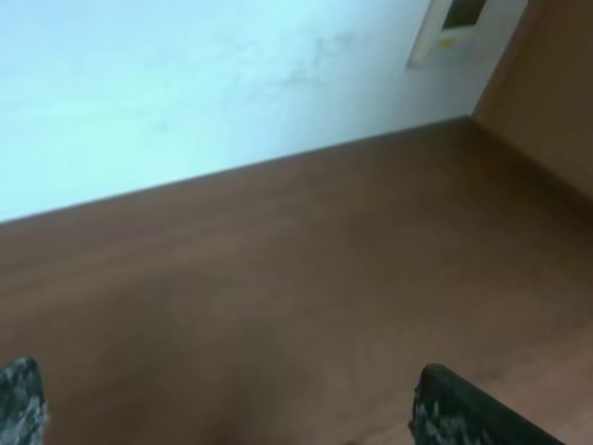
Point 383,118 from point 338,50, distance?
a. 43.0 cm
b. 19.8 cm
b.
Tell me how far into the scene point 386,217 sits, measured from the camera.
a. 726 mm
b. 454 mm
a.
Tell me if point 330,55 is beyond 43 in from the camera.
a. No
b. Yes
a.
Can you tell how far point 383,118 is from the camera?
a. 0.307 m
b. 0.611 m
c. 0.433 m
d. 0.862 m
d.
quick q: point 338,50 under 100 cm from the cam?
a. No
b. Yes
b.
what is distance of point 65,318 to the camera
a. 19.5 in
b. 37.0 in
a.
